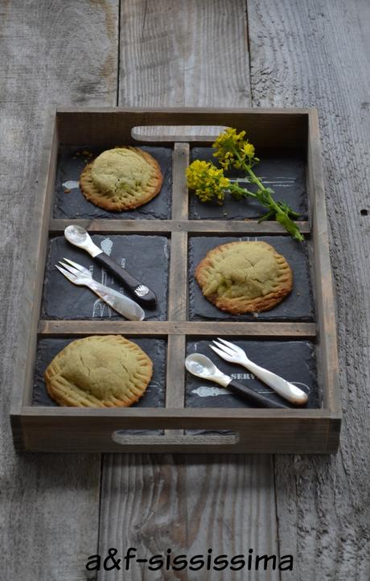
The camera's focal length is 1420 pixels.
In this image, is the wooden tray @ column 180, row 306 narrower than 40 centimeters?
yes
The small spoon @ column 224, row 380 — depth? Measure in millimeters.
Approximately 1089 millimeters.
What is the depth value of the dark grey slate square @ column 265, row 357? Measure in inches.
Close to 43.7 inches.
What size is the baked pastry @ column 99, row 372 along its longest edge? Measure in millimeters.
I make the baked pastry @ column 99, row 372 about 83 millimeters.
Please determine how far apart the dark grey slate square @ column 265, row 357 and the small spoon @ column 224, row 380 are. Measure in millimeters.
It comes to 42 millimeters.
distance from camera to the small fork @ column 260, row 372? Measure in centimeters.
It's roughly 109.4 centimeters from the lens.
